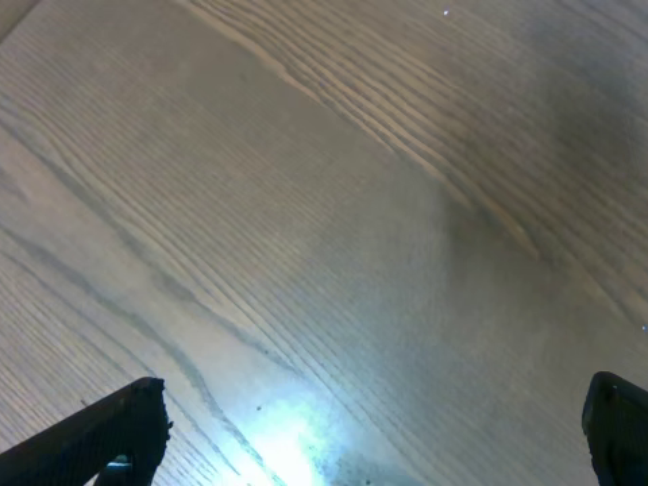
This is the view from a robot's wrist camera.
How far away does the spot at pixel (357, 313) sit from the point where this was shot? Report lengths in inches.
13.3 in.
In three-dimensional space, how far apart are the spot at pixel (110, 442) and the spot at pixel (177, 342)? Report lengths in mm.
297 mm.
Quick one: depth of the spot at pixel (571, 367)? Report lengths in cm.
30.1 cm.
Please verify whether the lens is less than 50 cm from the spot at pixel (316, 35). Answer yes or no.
Yes.
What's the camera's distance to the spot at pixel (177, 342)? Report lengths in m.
0.362 m.
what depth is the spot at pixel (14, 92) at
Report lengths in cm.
44.1 cm.
